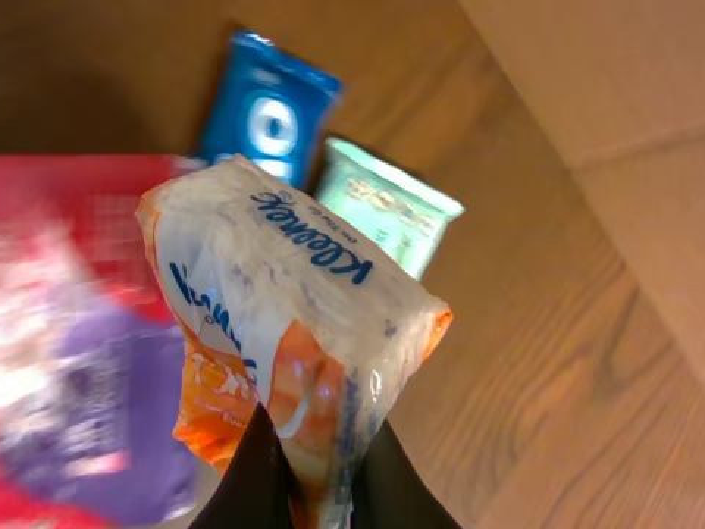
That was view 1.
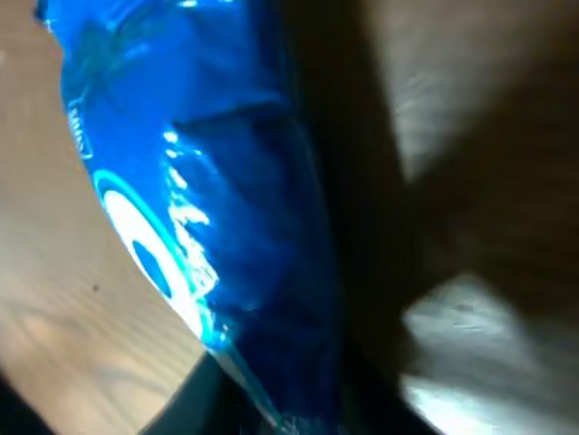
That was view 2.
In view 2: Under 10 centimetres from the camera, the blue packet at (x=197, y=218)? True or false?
True.

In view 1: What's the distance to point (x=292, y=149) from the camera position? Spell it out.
Twenty-five centimetres.

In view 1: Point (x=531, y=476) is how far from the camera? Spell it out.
Thirty-four centimetres.

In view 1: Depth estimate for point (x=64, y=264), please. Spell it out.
Fifteen centimetres.

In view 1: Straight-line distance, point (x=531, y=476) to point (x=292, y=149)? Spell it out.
Twenty-eight centimetres.

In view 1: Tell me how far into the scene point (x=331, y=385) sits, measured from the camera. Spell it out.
Seven centimetres.

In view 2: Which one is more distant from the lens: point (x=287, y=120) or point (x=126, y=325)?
Point (x=126, y=325).

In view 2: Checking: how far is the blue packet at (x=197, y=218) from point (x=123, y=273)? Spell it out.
Nine centimetres.

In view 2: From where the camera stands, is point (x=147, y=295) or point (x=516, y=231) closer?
Point (x=516, y=231).

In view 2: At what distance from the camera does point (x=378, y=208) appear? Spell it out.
Seven centimetres.

